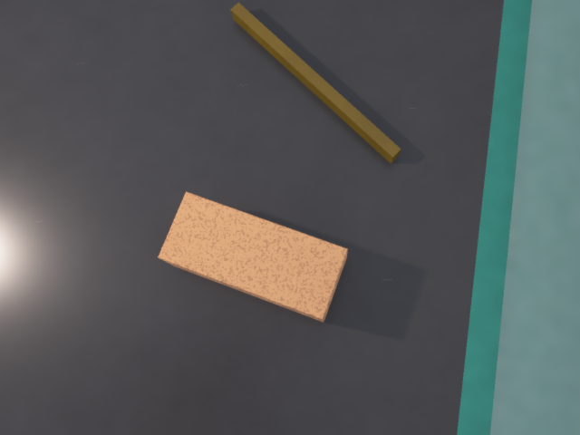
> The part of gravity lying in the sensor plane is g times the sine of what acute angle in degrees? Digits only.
14
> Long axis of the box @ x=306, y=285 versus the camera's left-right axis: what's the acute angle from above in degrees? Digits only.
21
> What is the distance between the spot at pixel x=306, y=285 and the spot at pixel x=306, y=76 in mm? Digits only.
234
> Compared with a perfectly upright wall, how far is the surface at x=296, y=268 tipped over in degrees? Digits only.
90
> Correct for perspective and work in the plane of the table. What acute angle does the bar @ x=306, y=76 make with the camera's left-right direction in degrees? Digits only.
46
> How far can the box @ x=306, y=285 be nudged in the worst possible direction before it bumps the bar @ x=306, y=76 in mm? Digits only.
114
